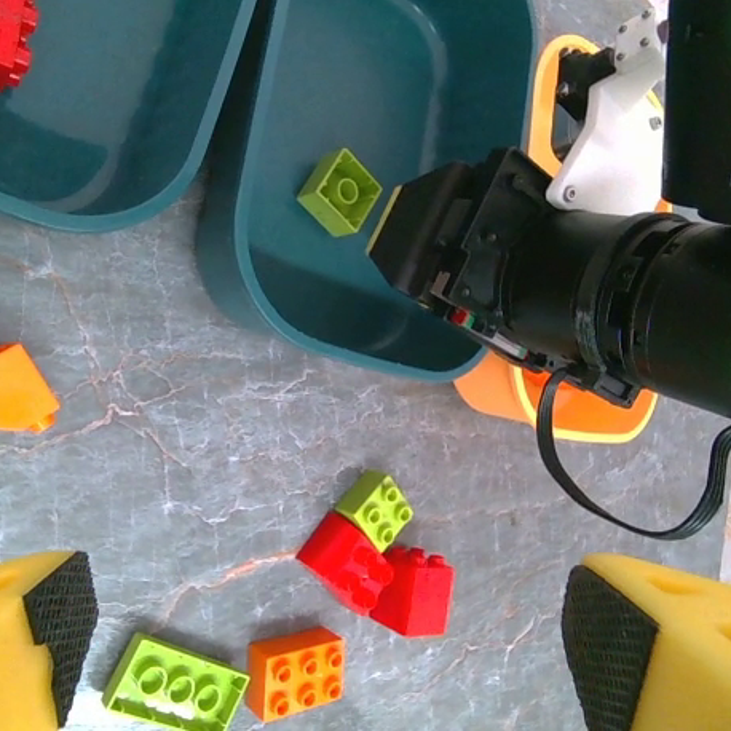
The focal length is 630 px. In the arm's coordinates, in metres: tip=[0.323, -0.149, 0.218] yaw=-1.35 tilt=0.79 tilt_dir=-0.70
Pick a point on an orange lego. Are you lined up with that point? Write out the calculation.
Orange lego: pixel (0, 391)
Where the gripper would land, going straight down: (19, 439)
Error right in the image ≈ -0.013 m
Error up in the image ≈ 0.021 m
Image right, in the arm's axes = (cos(yaw), sin(yaw)) = (cos(-1.35), sin(-1.35)) = (0.219, -0.976)
Image up, in the arm's axes = (-sin(yaw), cos(yaw)) = (0.976, 0.219)
Move = error right · image right + error up · image up = -0.013 · (0.219, -0.976) + 0.021 · (0.976, 0.219) = (0.018, 0.017) m
Target = tip + move = (0.323, -0.149) + (0.018, 0.017) = (0.341, -0.132) m
Length of the move = √(0.018² + 0.017²) = 0.025 m
Lined up (within 0.02 m)? 0.025 ≥ 0.02, so no
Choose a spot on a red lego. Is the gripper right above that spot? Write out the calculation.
Red lego: pixel (340, 556)
Where the gripper would land, going straight down: (19, 439)
Error right in the image ≈ 0.152 m
Error up in the image ≈ -0.076 m
Image right, in the arm's axes = (cos(yaw), sin(yaw)) = (cos(-1.35), sin(-1.35)) = (0.219, -0.976)
Image up, in the arm's axes = (-sin(yaw), cos(yaw)) = (0.976, 0.219)
Move = error right · image right + error up · image up = 0.152 · (0.219, -0.976) + (-0.076) · (0.976, 0.219) = (-0.041, -0.165) m
Target = tip + move = (0.323, -0.149) + (-0.041, -0.165) = (0.282, -0.314) m
Length of the move = √((-0.041)² + (-0.165)²) = 0.170 m
Lined up (within 0.02 m)? 0.170 ≥ 0.02, so no
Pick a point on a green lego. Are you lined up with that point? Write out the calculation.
Green lego: pixel (340, 195)
Where the gripper would land, going straight down: (19, 439)
Error right in the image ≈ 0.150 m
Error up in the image ≈ 0.114 m
Image right, in the arm's axes = (cos(yaw), sin(yaw)) = (cos(-1.35), sin(-1.35)) = (0.219, -0.976)
Image up, in the arm's axes = (-sin(yaw), cos(yaw)) = (0.976, 0.219)
Move = error right · image right + error up · image up = 0.150 · (0.219, -0.976) + 0.114 · (0.976, 0.219) = (0.144, -0.121) m
Target = tip + move = (0.323, -0.149) + (0.144, -0.121) = (0.467, -0.270) m
Length of the move = √(0.144² + (-0.121)²) = 0.188 m
Lined up (within 0.02 m)? 0.188 ≥ 0.02, so no
